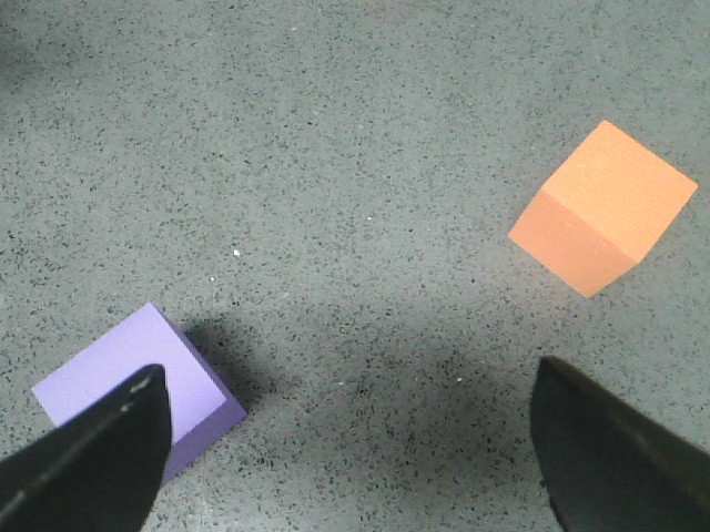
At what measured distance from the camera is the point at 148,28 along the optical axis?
0.389 m

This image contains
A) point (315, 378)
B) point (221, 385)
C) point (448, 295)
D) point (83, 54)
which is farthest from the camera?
point (83, 54)

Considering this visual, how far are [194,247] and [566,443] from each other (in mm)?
267

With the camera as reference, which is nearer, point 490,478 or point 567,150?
point 490,478

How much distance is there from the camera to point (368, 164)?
0.355 meters

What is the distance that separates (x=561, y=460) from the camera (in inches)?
4.07

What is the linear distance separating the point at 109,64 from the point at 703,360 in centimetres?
41.8

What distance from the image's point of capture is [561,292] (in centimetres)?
32.7

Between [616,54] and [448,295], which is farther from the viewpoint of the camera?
[616,54]

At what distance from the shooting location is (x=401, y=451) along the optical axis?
0.954 ft

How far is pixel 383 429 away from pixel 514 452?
0.070m

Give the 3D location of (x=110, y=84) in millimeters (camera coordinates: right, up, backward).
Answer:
(-162, 113, -370)

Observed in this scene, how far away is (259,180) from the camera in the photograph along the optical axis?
347 mm

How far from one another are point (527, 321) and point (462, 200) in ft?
0.280

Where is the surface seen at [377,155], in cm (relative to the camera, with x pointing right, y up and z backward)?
(1.7, 6.4, -35.7)

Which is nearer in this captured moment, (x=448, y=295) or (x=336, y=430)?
(x=336, y=430)

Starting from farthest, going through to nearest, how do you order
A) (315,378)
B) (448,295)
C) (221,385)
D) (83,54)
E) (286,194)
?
(83,54) → (286,194) → (448,295) → (315,378) → (221,385)

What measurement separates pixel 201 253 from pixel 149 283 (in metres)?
0.034

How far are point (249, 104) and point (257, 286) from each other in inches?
5.08

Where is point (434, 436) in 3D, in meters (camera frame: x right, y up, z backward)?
(0.044, -0.098, -0.294)

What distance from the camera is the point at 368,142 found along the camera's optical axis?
361 mm

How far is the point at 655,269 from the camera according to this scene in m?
0.334

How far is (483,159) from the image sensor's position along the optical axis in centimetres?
36.0
